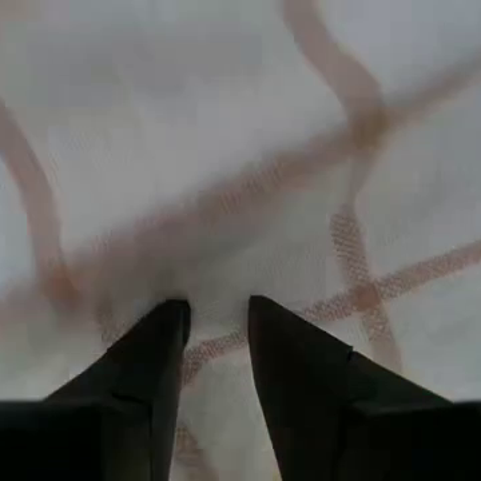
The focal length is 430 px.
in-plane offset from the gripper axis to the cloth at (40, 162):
Left 4.1 cm / up 4.0 cm.
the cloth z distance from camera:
9.5 cm.
